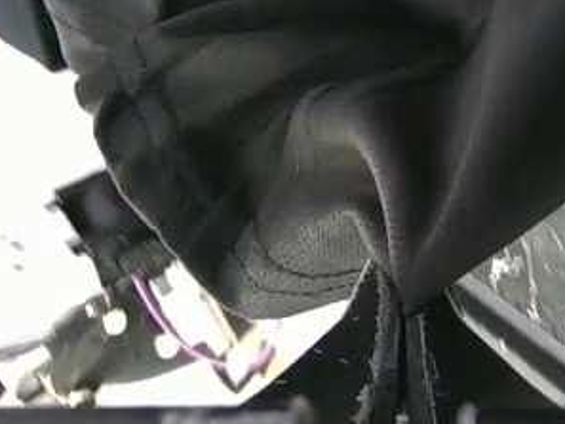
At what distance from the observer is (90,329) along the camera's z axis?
1.583 m

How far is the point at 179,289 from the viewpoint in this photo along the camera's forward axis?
1.623m

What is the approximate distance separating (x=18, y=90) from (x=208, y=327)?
941mm

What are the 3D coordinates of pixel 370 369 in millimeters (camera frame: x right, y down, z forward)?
(10, 19, 89)

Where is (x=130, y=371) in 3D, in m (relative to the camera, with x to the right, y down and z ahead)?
(-0.310, 0.332, 1.650)

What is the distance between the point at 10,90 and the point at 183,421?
840 millimetres

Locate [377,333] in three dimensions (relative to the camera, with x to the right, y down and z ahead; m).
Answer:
(0.013, 0.017, 0.103)

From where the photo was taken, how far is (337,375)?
0.089m

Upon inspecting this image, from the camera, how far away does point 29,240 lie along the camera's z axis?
56.5 centimetres

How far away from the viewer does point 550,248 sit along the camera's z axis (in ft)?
0.942

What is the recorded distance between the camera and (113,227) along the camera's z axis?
58.1 cm

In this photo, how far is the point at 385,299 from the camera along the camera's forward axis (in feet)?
0.386

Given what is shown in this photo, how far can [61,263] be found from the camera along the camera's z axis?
574 millimetres

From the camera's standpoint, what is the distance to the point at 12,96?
82.3cm
